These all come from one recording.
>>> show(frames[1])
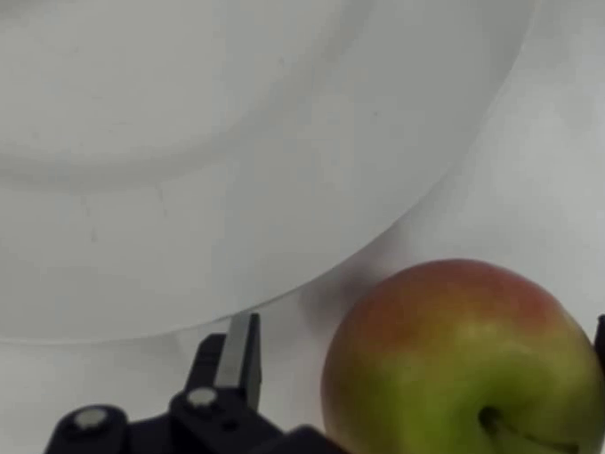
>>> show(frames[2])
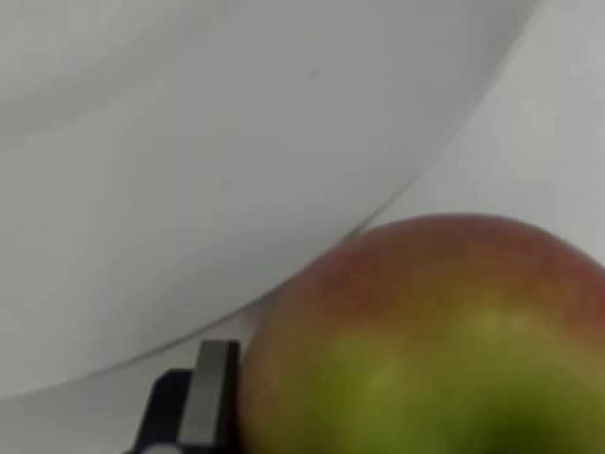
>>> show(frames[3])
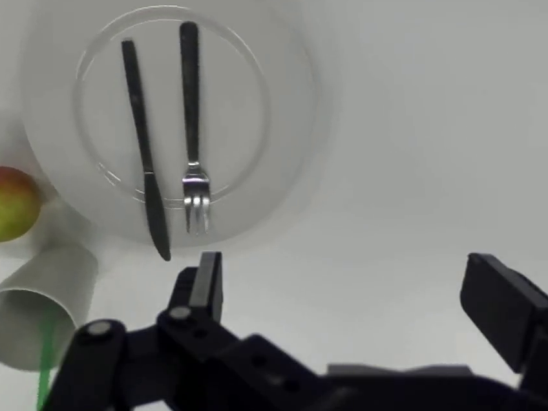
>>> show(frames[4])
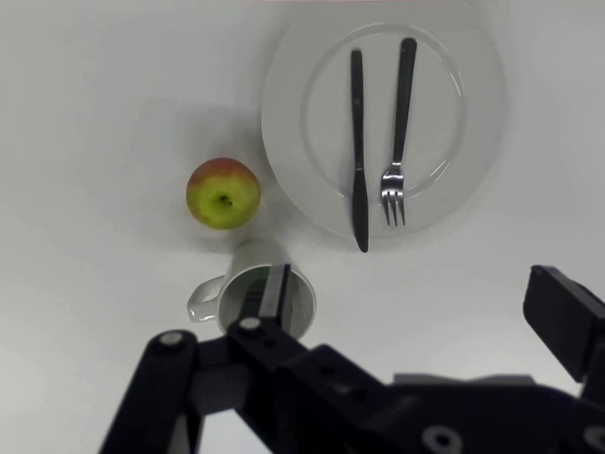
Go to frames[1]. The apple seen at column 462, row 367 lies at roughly 144 millimeters from the camera.
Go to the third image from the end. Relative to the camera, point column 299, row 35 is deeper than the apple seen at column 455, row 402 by 60 millimeters.
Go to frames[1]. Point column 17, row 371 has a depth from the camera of 191 millimeters.
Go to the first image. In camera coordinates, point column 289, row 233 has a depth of 194 millimeters.
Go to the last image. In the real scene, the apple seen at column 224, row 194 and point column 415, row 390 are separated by 325 millimeters, point to point.
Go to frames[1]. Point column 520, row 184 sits 205 millimeters from the camera.
